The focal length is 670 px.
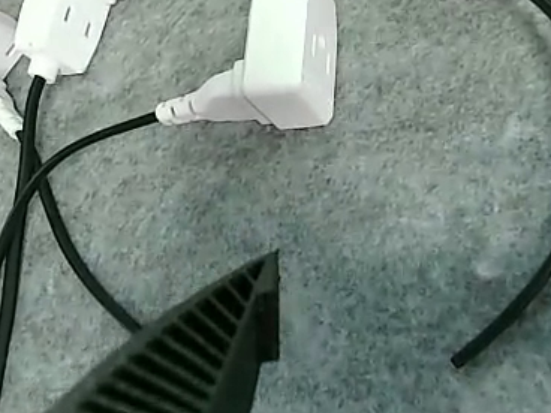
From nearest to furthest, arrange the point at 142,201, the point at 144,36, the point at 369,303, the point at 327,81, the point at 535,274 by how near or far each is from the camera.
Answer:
the point at 535,274 < the point at 369,303 < the point at 327,81 < the point at 142,201 < the point at 144,36

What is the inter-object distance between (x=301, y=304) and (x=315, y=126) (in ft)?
0.185

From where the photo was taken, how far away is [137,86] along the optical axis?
0.267 m

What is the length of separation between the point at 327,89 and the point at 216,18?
6.9 cm

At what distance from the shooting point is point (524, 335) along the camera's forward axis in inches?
6.49

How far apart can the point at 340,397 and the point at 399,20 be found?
117mm

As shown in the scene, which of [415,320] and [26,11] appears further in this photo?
[26,11]

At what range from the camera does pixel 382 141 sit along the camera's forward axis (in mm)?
203

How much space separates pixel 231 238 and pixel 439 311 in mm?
73

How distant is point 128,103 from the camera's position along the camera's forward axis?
26.6cm

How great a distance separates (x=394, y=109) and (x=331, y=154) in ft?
0.078

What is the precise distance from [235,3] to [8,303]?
0.140 metres

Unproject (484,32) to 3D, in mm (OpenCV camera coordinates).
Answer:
(62, -52, 196)

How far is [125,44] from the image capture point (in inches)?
10.98

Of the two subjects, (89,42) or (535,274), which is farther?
(89,42)

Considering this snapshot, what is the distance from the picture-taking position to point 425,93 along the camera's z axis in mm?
200

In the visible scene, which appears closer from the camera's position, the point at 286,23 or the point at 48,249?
the point at 286,23

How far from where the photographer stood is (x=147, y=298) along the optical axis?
0.753 ft

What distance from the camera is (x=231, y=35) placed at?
0.819 ft

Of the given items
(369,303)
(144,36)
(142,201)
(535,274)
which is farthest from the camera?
(144,36)

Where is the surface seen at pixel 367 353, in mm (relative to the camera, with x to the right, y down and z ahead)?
(25, 40, 185)

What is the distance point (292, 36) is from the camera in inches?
7.85

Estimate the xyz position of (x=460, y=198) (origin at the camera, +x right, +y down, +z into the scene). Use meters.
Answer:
(0.051, -0.002, 0.184)
